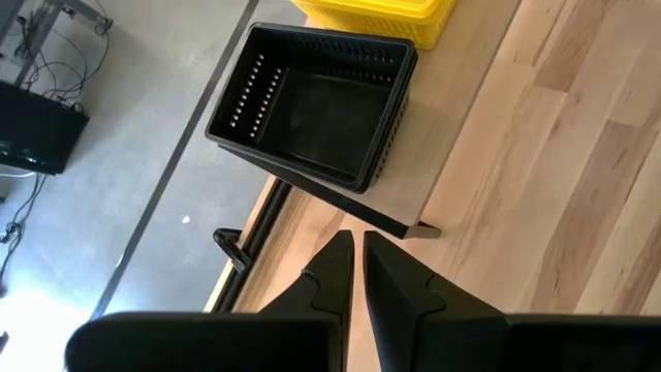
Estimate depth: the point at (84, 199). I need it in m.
approx. 2.13 m
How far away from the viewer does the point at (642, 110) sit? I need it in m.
approx. 0.35 m
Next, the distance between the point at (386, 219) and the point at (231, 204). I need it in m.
approx. 1.47 m
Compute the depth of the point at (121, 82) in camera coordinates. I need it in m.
approx. 2.25 m
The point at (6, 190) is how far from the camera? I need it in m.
approx. 2.49 m
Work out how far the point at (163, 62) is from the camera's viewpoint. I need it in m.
approx. 2.11 m
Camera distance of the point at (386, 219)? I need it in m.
approx. 0.27 m
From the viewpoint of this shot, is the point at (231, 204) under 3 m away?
yes
